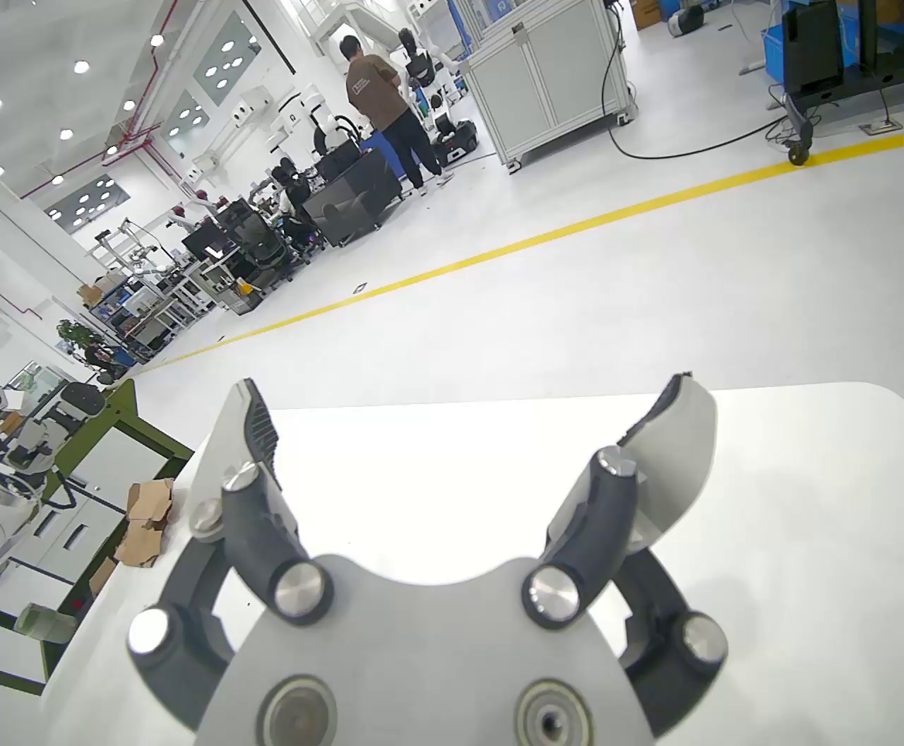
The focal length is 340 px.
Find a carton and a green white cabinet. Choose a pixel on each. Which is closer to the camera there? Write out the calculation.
Carton: pixel (145, 523), depth ≈ 54.3 cm
Green white cabinet: pixel (128, 452), depth ≈ 102.5 cm
Compare the depths: 54.3 < 102.5
Closer: carton
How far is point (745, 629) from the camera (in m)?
0.167
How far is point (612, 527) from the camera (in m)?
0.067
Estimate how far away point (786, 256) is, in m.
0.960
